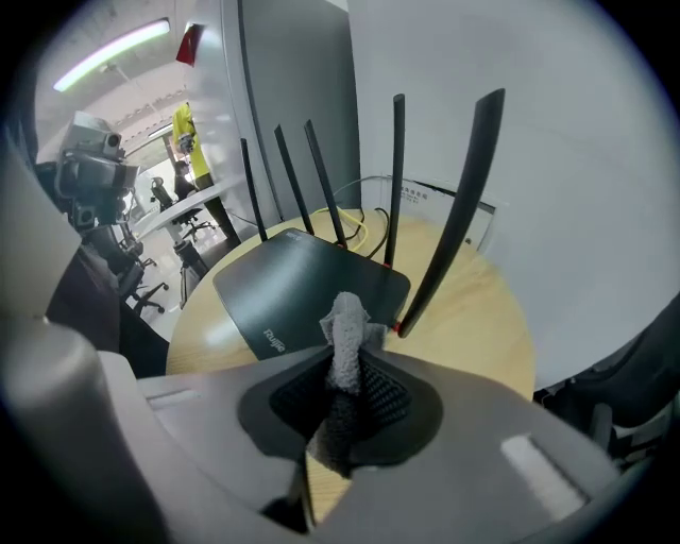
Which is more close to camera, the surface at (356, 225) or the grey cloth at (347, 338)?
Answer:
grey cloth at (347, 338)
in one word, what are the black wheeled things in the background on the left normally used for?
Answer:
sitting
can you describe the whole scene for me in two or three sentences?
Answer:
a black router with several upright antennas sits on a light wooden table next to a white wall, and a gripper holding something grey and fuzzy is in front of it. behind to the left is a bright room with office chairs, some equipment and someone in a yellow top. the view is curved like it's through a fisheye lens.
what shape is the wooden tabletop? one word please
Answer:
round
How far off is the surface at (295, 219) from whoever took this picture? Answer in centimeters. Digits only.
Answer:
43.1
